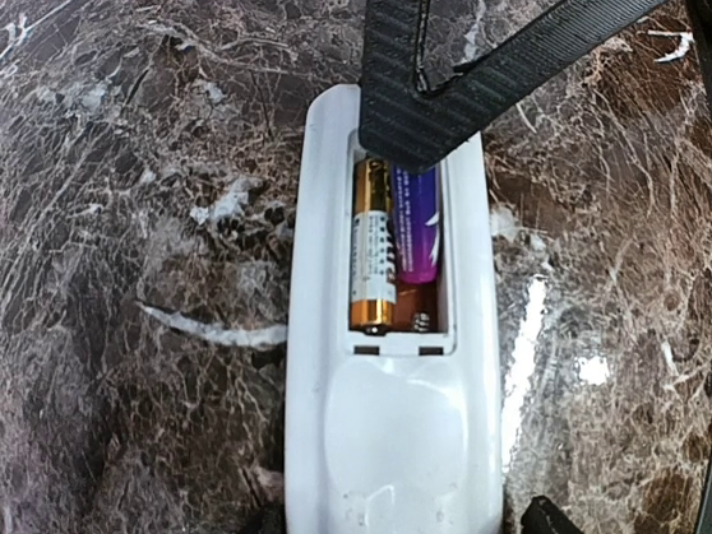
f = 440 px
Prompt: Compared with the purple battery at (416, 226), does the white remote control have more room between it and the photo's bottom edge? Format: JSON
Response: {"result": "no"}

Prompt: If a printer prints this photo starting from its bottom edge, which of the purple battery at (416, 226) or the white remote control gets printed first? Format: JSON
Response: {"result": "the white remote control"}

